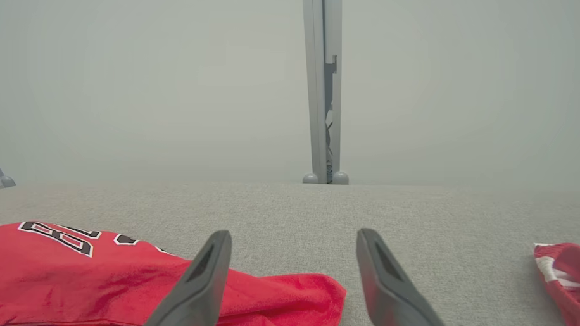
[request] Is the distance from the camera to the point at x=173, y=7 smaller than the distance from the camera to the point at x=23, y=194? (yes/no)
[reply] no
[request] Which would the camera see as farther away: the point at x=530, y=116 or the point at x=98, y=149?
[reply] the point at x=98, y=149
[request] Judge whether the point at x=449, y=314 lies more than 10 centimetres away from the camera. (yes/no)
[reply] yes
[request] Compare the depth of the point at x=463, y=42 and the point at x=137, y=245. Which is farther?
[reply] the point at x=463, y=42
[request] Estimate how far the point at x=173, y=7 lies from the point at x=137, y=245 in the physical scene.
[reply] 56.9 centimetres
